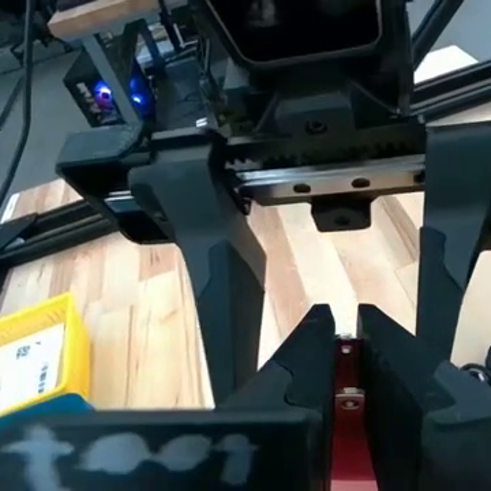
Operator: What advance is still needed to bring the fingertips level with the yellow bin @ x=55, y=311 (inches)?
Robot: 11.1 in
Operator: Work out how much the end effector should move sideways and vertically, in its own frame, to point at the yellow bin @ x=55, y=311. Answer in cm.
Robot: 25.7 cm to the left, then 14.7 cm down
